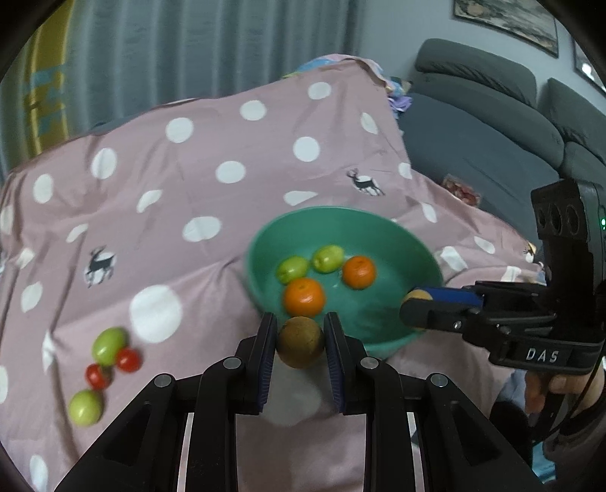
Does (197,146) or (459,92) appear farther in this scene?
(459,92)

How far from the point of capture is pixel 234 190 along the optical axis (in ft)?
1.531

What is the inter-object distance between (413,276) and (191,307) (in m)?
0.275

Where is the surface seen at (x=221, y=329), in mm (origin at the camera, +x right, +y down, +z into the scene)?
(-84, 75, 229)

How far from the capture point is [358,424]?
0.142m

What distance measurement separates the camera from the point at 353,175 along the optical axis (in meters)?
0.565

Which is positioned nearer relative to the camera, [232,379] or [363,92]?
[232,379]

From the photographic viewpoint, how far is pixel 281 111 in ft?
1.760

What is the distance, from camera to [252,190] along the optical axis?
0.470 metres

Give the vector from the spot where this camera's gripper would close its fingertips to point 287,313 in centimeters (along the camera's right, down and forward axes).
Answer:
(-1.4, 2.5, 11.7)

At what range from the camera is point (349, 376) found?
0.074 m

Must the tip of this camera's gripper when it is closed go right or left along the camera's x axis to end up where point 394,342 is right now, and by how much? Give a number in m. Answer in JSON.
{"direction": "right", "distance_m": 0.070}

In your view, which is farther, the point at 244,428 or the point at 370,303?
the point at 370,303

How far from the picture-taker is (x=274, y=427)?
16.3 cm

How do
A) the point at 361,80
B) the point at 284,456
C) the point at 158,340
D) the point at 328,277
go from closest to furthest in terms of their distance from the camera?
1. the point at 284,456
2. the point at 158,340
3. the point at 328,277
4. the point at 361,80

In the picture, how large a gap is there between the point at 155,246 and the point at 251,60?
0.974 m

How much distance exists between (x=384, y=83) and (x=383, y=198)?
0.378 meters

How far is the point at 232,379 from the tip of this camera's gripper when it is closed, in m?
0.064

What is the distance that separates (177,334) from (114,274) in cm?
16.4

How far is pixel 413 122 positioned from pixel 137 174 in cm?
84.6

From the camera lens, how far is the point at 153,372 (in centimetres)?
19.1

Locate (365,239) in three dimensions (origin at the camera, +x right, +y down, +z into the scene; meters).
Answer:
(0.090, -0.027, 0.318)

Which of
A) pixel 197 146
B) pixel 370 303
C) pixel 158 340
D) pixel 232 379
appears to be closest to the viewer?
pixel 232 379

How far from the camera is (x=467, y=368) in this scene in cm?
20.6

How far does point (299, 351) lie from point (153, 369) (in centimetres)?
19.6

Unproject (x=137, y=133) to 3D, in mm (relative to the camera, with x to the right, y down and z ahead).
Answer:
(-385, -296, 390)

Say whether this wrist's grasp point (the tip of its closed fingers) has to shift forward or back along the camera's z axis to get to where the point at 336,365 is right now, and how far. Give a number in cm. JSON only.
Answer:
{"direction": "back", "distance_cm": 5.0}
